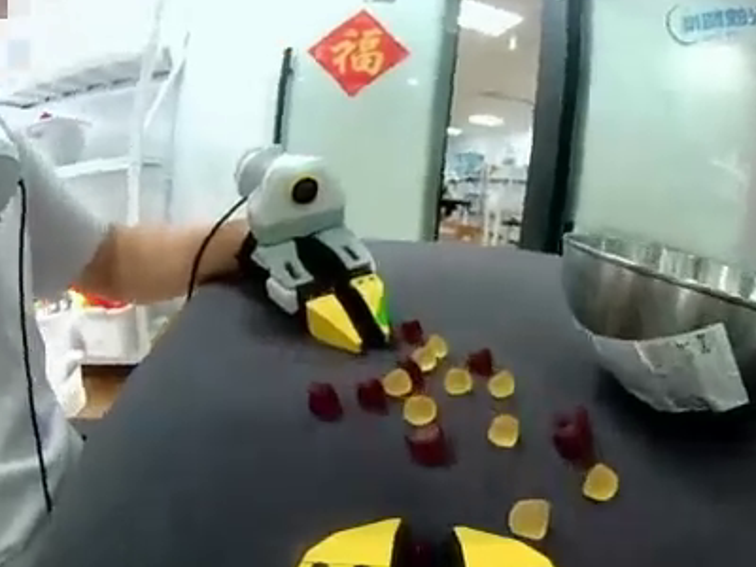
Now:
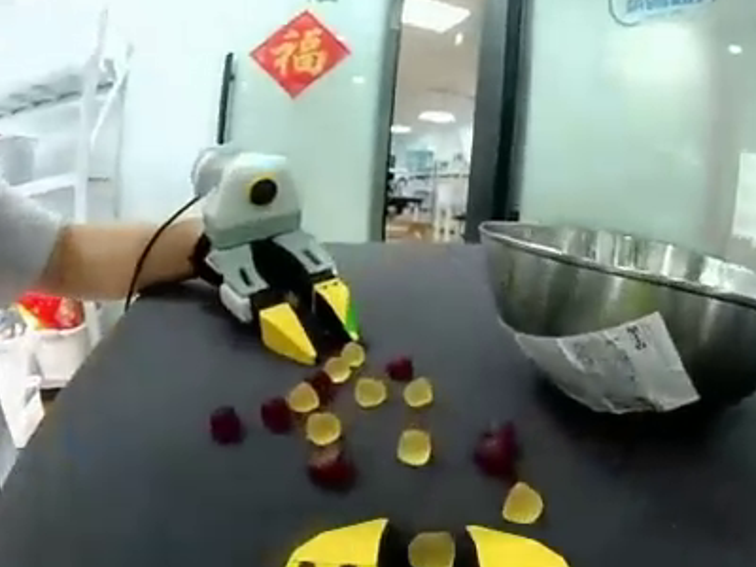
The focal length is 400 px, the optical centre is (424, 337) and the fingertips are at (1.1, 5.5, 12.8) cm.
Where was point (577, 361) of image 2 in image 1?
[649, 363]
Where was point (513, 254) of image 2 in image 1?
[597, 263]
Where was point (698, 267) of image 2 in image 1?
[750, 285]
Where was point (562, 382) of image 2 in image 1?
[628, 382]
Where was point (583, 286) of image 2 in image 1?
[656, 295]
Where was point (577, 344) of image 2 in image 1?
[651, 348]
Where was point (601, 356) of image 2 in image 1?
[671, 359]
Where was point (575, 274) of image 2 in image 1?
[649, 285]
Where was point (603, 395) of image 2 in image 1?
[666, 395]
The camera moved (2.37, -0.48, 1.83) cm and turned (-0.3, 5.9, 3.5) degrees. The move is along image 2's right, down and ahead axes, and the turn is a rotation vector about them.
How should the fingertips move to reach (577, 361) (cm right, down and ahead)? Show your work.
In image 1: (649, 363)
Lens distortion: too large to triangulate
Depth ≈ 15.8 cm
Right of the camera ≈ 6.4 cm
Down from the camera ≈ 1.0 cm
From the fingertips = (right, down, depth) - fingertips = (6.4, 1.0, 15.8) - (1.1, 5.5, 12.8) = (5.3, -4.5, 3.0) cm
Between the fingers? no
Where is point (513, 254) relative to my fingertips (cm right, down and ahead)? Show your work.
In image 1: (597, 263)
Lens distortion: too large to triangulate
Depth ≈ 17.7 cm
Right of the camera ≈ 4.1 cm
Down from the camera ≈ -3.8 cm
From the fingertips = (right, down, depth) - fingertips = (4.1, -3.8, 17.7) - (1.1, 5.5, 12.8) = (3.0, -9.3, 4.9) cm
Between the fingers? no
